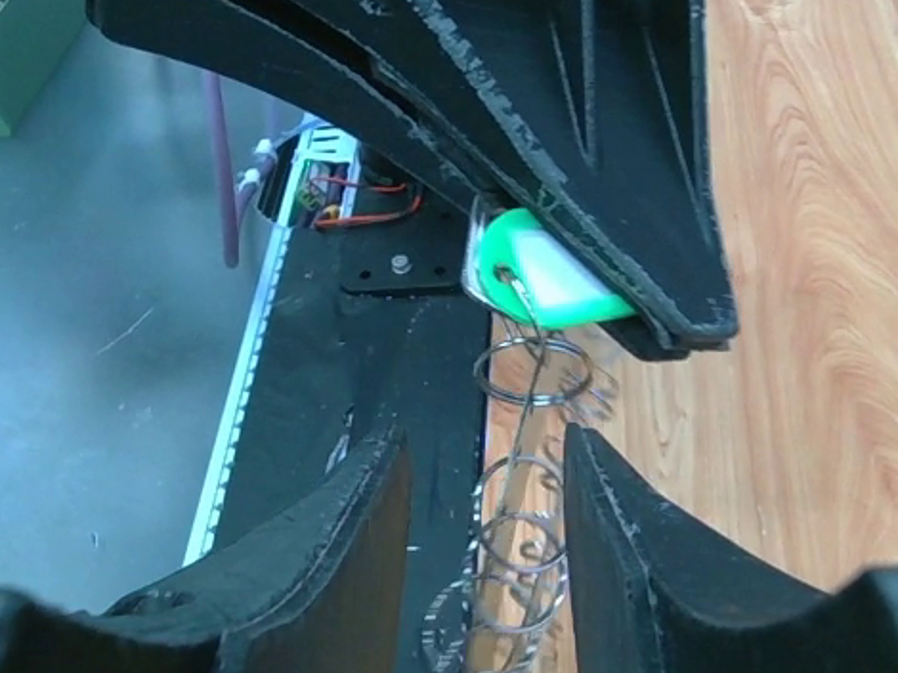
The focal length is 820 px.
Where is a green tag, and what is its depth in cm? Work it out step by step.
Pixel: (572, 301)
Endpoints: (484, 233), (583, 324)
Span in pixels = √((583 - 484)² + (324 - 233)²) = 134 px
Physical span ≈ 2.4 cm
Distance from the camera = focal length · physical span / span in pixels = 820 · 2.4 / 134 = 14.7 cm
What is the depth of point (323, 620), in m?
0.079
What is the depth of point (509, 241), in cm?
14.4
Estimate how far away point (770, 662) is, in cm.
4.4
